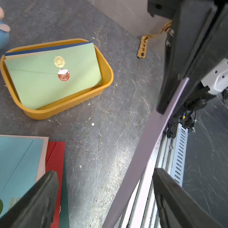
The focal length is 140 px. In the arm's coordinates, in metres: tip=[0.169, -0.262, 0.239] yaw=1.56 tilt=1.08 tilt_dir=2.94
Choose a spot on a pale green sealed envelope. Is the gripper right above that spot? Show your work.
Pale green sealed envelope: at (41, 82)
Spot straight below the gripper: (66, 191)
Gap right in the picture ≈ -0.093 m
Gap up in the picture ≈ 0.198 m
Picture right, in the arm's axes = (cos(yaw), sin(yaw)) = (cos(1.56), sin(1.56)) = (0.011, 1.000)
Picture up, in the arm's axes = (-sin(yaw), cos(yaw)) = (-1.000, 0.011)
Move = gap right × picture right + gap up × picture up = -0.093 × (0.011, 1.000) + 0.198 × (-1.000, 0.011) = (-0.199, -0.091) m
Target = tip + move = (0.169, -0.262) + (-0.199, -0.091) = (-0.030, -0.353) m
Length of the move = √((-0.199)² + (-0.091)²) = 0.219 m
Lined up (within 0.02 m)? 0.219 ≥ 0.02, so no
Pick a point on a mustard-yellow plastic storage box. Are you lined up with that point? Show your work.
Mustard-yellow plastic storage box: at (45, 113)
Spot straight below the gripper: (66, 191)
Gap right in the picture ≈ -0.067 m
Gap up in the picture ≈ 0.122 m
Picture right, in the arm's axes = (cos(yaw), sin(yaw)) = (cos(1.56), sin(1.56)) = (0.011, 1.000)
Picture up, in the arm's axes = (-sin(yaw), cos(yaw)) = (-1.000, 0.011)
Move = gap right × picture right + gap up × picture up = -0.067 × (0.011, 1.000) + 0.122 × (-1.000, 0.011) = (-0.123, -0.066) m
Target = tip + move = (0.169, -0.262) + (-0.123, -0.066) = (0.046, -0.328) m
Length of the move = √((-0.123)² + (-0.066)²) = 0.140 m
Lined up (within 0.02 m)? 0.140 ≥ 0.02, so no
